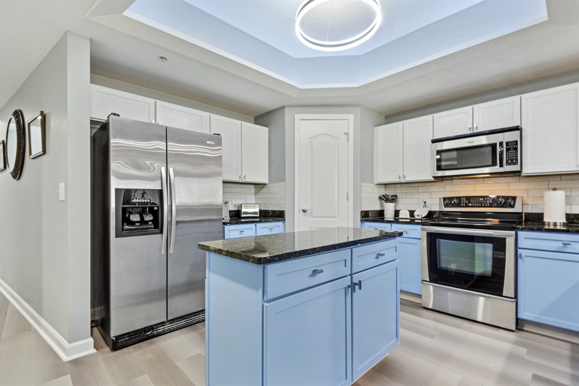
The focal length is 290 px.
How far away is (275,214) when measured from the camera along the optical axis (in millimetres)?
4074

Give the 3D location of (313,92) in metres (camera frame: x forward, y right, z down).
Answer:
(3.55, 0.29, -1.21)

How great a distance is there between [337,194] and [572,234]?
2261 mm

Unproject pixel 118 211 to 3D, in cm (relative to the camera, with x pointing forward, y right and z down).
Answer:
(232, -135, 14)

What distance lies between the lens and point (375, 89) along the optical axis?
3.39 m

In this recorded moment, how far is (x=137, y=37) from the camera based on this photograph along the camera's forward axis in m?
2.31

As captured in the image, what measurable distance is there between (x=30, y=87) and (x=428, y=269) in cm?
454

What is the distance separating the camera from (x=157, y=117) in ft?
10.1

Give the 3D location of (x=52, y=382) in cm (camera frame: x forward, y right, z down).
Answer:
(188, -151, 121)

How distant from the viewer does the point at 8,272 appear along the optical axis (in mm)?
3662

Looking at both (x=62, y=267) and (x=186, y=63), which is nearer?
(x=62, y=267)

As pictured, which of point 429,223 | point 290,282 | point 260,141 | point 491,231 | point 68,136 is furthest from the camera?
point 260,141

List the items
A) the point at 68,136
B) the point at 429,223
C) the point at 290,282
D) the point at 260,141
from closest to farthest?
the point at 290,282 < the point at 68,136 < the point at 429,223 < the point at 260,141

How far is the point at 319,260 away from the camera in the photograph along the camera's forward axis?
59.7 inches

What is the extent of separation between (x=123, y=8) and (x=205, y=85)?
127 centimetres

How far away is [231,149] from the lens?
3766mm

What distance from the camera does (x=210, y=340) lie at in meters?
1.59

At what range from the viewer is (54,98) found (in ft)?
7.95

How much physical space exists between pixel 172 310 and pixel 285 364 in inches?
65.1

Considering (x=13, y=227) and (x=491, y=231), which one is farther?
(x=13, y=227)

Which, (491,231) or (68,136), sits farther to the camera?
(491,231)

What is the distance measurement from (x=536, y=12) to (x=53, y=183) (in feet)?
13.1

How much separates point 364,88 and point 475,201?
1836 mm
